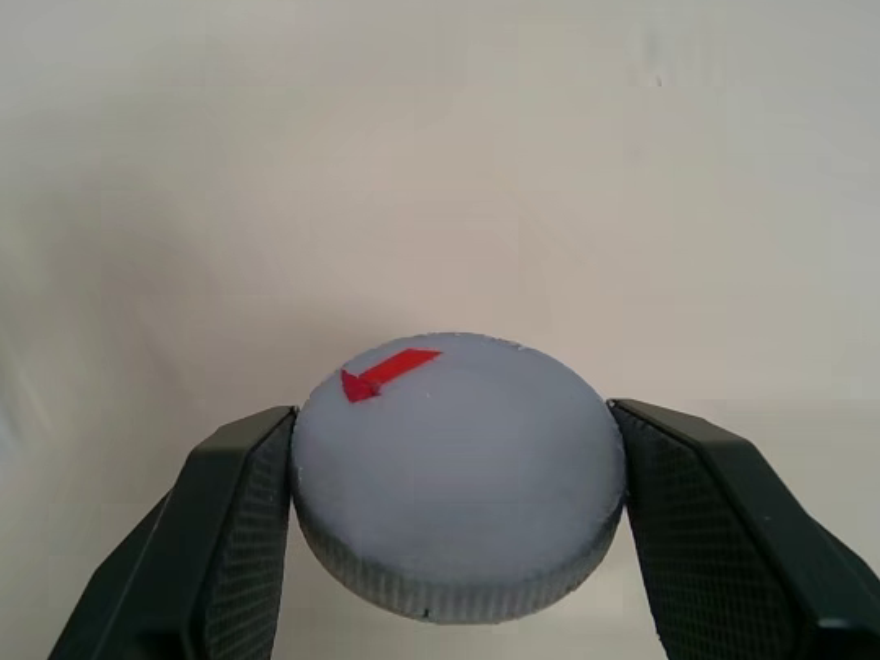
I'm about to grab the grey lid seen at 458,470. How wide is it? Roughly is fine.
5 cm
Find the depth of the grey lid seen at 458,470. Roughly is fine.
9 cm
